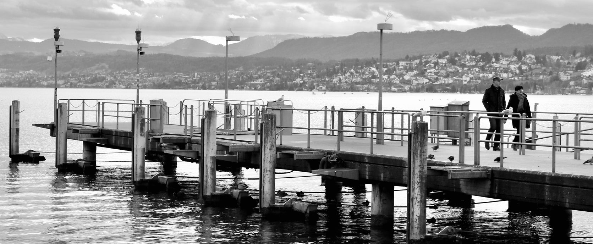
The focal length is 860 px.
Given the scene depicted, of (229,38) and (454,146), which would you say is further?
(229,38)

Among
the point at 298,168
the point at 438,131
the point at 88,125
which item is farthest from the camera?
the point at 88,125

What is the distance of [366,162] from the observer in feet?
64.8

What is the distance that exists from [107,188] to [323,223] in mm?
10942

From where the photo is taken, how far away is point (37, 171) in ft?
122

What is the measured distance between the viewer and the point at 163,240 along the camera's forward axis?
2054 cm

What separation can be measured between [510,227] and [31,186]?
1791 cm

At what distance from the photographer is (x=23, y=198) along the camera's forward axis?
28.3 metres

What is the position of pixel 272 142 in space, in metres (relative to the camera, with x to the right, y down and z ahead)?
(-0.58, 0.50, 21.00)

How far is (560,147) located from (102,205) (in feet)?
52.2

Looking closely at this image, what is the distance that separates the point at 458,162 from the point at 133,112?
1451cm

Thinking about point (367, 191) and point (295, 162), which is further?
point (367, 191)

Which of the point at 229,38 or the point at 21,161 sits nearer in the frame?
the point at 229,38

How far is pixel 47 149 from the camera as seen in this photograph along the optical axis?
5620 cm

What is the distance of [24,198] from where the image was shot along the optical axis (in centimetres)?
2838

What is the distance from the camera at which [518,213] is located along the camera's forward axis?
25.0 meters

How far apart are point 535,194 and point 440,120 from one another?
33.8ft

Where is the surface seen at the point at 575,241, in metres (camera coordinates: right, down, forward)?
(6.76, 2.90, 20.45)

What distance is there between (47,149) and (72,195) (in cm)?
2883

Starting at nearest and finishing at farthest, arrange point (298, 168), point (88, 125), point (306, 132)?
point (298, 168)
point (88, 125)
point (306, 132)

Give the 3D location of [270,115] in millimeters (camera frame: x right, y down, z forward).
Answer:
(-619, -149, 20723)

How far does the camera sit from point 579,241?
20477 millimetres

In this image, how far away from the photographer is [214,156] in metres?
24.2
